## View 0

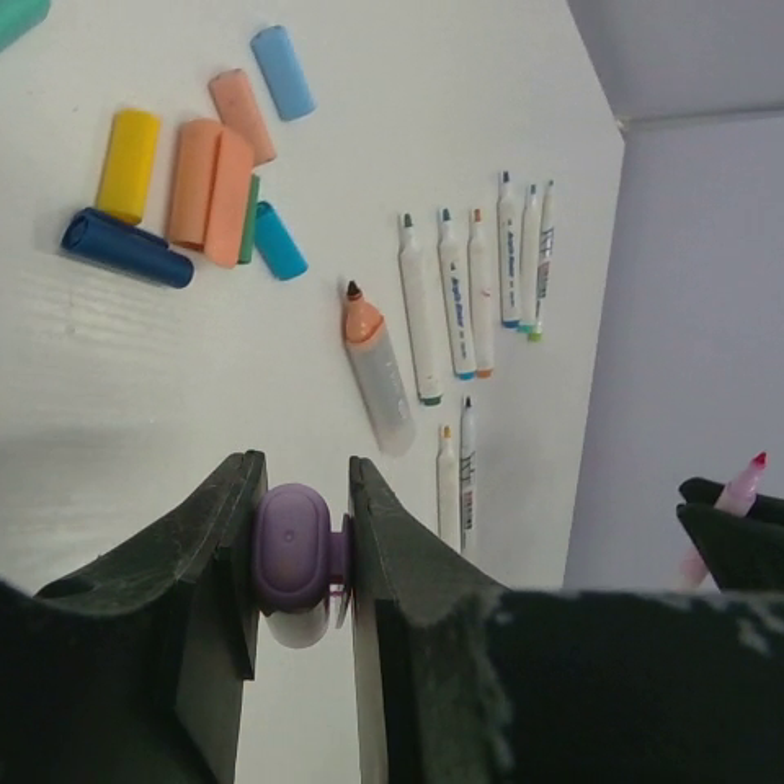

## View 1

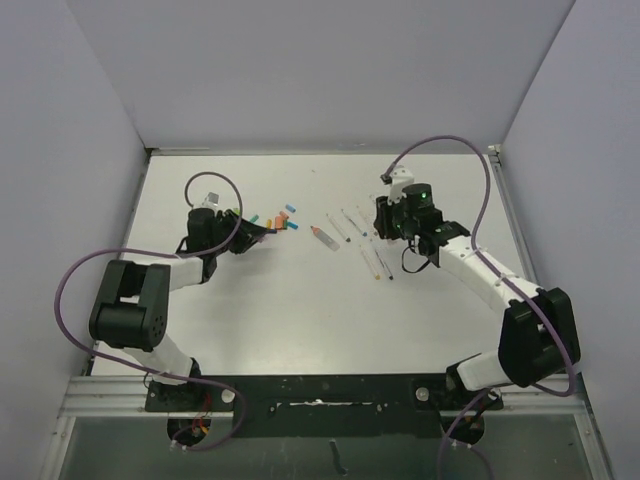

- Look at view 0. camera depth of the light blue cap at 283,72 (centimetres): 22.7
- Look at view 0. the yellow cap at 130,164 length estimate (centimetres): 3.1
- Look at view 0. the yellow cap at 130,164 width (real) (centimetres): 1.3
